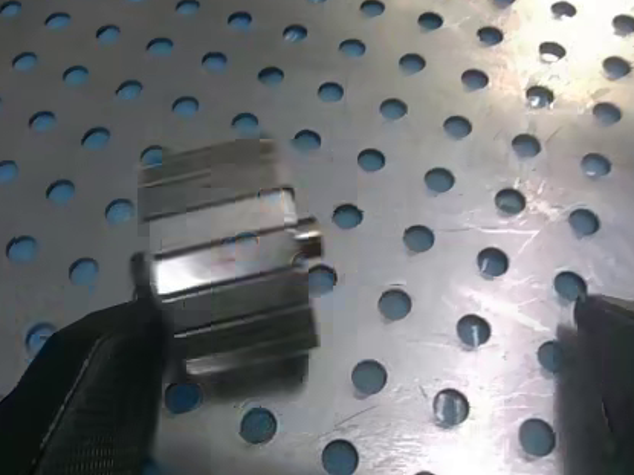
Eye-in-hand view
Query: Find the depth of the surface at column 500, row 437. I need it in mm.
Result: About 96 mm
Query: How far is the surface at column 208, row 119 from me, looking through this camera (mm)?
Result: About 134 mm
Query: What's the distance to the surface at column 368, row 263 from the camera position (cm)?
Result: About 11.3 cm
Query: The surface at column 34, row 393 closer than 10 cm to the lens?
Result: Yes
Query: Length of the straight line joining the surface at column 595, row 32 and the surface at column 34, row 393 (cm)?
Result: About 14.3 cm
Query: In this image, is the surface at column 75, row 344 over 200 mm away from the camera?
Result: No
